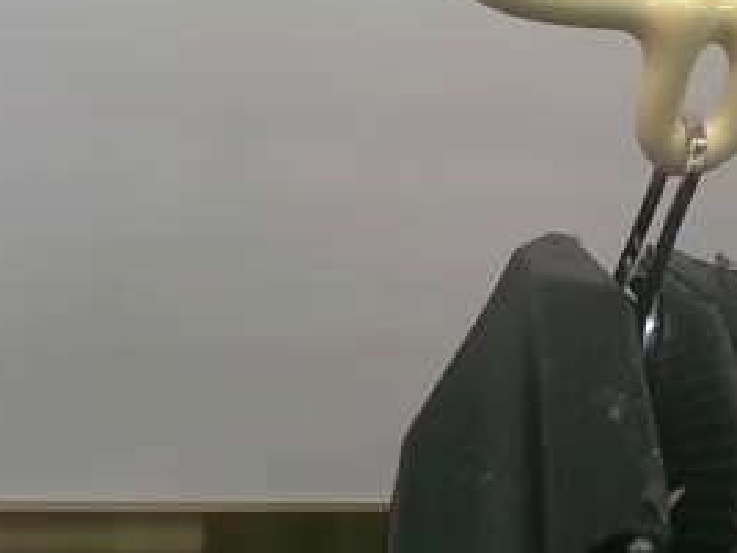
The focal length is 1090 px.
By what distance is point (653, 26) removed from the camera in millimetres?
99

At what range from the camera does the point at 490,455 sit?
67 mm

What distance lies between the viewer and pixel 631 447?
6.5 centimetres

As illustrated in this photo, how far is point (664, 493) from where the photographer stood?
6.4cm
